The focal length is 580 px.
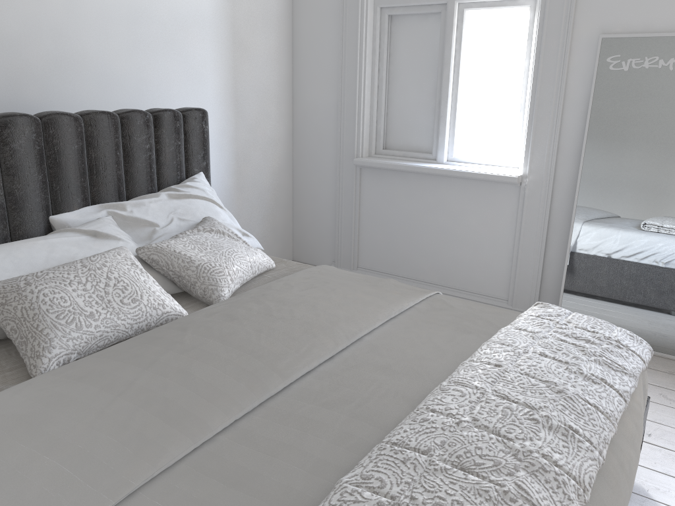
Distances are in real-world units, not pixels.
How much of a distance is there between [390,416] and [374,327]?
1.71 ft

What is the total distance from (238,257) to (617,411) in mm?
1380

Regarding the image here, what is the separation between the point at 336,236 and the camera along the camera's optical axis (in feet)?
13.4

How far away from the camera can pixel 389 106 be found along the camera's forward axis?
12.6 feet

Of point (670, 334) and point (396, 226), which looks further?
point (396, 226)

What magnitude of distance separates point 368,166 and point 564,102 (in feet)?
4.01

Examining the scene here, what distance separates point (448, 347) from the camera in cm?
171

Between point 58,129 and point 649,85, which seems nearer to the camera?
point 58,129

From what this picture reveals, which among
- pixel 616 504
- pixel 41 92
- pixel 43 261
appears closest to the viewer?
pixel 616 504

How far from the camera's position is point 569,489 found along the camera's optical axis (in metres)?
1.10

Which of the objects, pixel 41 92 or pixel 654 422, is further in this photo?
pixel 41 92

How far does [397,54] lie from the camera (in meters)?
3.72

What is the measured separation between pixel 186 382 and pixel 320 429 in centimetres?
35

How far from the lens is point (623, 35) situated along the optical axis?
9.32 feet

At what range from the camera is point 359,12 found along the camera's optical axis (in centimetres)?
362

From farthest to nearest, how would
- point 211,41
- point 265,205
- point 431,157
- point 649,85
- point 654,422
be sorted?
point 265,205 > point 431,157 > point 211,41 > point 649,85 > point 654,422

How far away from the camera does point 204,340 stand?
1.59 metres

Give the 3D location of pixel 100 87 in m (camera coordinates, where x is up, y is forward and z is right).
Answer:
(0.80, 2.87, -1.16)

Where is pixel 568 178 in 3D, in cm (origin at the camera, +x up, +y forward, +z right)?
(39, 315, 124)

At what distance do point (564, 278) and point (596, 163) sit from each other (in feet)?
2.07

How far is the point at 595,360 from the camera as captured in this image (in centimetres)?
158

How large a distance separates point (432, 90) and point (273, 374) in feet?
8.65

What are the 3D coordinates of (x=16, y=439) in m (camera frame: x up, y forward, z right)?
(-0.40, 1.24, -0.68)
